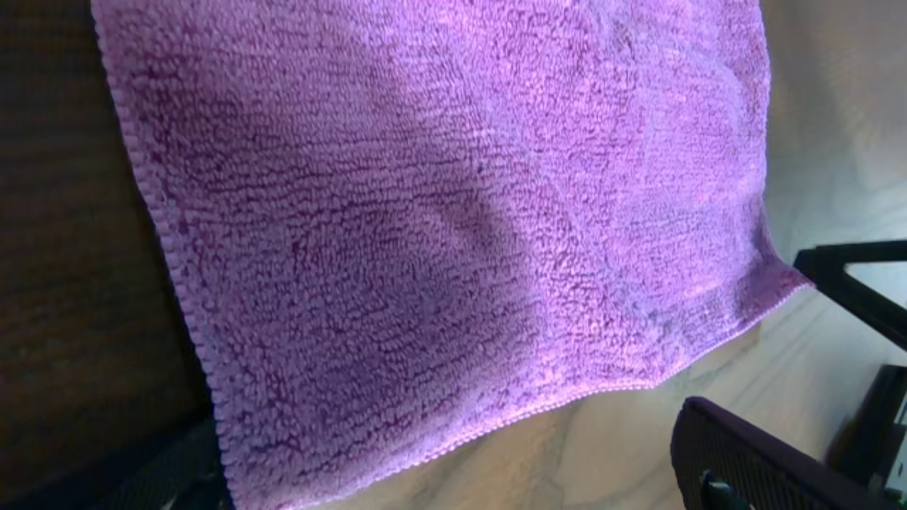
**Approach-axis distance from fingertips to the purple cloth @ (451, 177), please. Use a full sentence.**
The approach-axis offset between the TCP and the purple cloth @ (451, 177) is 1.8 in.

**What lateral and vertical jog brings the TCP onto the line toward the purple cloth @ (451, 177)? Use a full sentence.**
The in-plane displacement between the gripper axis and the purple cloth @ (451, 177) amounts to 0.0 in left and 1.5 in up.

